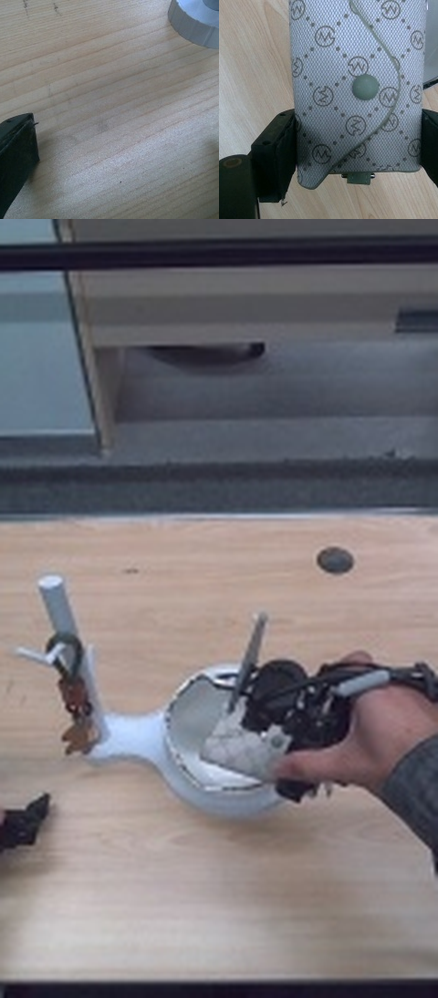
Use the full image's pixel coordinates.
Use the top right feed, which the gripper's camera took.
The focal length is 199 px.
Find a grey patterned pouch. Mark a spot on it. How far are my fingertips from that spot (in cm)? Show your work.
Where the fingertips would meet: pixel (357, 120), depth ≈ 11.2 cm
Grey patterned pouch: pixel (358, 82), depth ≈ 7.9 cm
Forward = object depth - fingertip depth = 7.9 - 11.2 = -3.3 cm
Right of the fingertips ≈ -0.2 cm
Down from the fingertips ≈ -1.7 cm
Total distance = √(forward² + right² + down²) = √((-3.3)² + (-0.2)² + (-1.7)²) = 3.7 cm
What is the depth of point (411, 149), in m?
0.086
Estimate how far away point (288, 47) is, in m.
0.207
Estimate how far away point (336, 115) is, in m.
0.082
